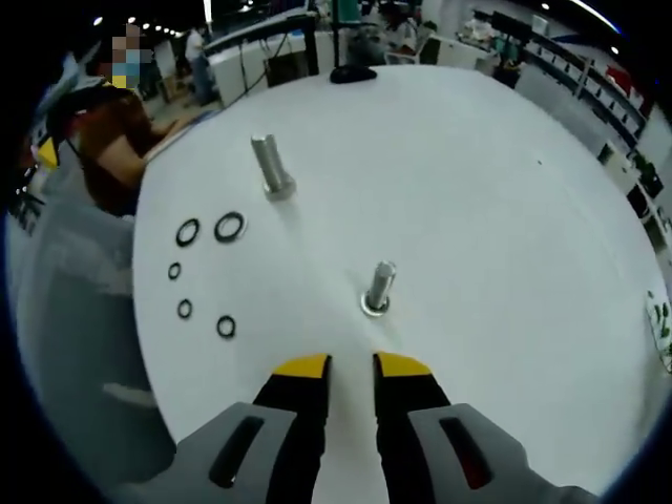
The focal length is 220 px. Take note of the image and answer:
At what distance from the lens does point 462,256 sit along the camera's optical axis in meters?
0.165

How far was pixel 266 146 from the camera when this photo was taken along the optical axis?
15.1cm

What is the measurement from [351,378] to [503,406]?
12.2 cm

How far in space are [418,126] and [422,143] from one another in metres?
0.047

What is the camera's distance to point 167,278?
0.166 metres

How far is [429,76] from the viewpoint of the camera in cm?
41.8

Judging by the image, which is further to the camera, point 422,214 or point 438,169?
point 438,169

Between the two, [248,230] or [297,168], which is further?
[297,168]

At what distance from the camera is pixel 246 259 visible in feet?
0.562

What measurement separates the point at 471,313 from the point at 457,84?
1.961ft

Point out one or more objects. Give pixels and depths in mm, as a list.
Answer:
- small upright bolt [378, 287]: 113 mm

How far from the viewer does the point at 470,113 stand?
0.301m

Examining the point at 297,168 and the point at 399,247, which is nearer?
the point at 399,247

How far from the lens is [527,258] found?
0.161 metres

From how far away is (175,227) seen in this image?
195 mm

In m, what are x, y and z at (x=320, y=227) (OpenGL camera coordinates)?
(-0.019, 0.024, -0.183)

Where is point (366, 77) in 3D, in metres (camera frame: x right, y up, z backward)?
(0.050, 0.381, -0.359)

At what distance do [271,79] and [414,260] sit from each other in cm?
211.7
